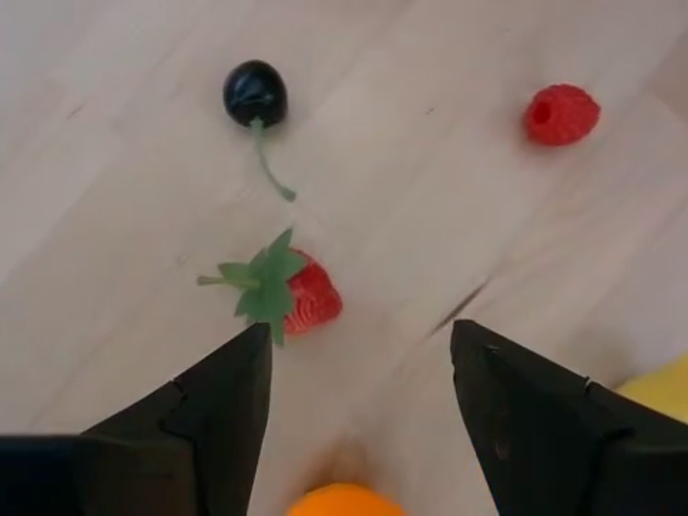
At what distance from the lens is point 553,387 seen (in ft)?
0.245

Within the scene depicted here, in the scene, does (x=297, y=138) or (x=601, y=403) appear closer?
(x=601, y=403)

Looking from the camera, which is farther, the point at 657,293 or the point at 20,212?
the point at 657,293

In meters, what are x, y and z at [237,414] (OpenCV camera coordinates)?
(-0.017, 0.025, 0.072)

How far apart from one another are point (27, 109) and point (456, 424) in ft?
0.636

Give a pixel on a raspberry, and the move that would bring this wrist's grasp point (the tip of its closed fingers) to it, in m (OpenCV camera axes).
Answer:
[561,112], offset (0.080, -0.075, 0.071)

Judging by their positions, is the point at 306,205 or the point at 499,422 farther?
the point at 306,205

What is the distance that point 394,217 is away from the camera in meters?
0.191

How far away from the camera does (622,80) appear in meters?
0.206

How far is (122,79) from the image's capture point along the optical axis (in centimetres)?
18.1

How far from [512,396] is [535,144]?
15.3 cm

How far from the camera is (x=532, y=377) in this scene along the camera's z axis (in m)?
0.078

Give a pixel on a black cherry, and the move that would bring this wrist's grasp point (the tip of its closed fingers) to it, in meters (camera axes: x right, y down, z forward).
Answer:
(257, 92), offset (-0.033, -0.081, 0.058)

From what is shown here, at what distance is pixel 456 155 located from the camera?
0.642ft

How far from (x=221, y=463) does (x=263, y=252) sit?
4.67 inches

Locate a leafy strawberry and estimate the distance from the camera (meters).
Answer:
[301,293], 0.160 meters

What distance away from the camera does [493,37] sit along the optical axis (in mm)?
201

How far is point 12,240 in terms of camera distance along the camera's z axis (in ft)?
0.563

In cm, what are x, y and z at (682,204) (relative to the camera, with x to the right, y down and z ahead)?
(14.2, -2.3, 20.6)

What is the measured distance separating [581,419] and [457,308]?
0.127 m
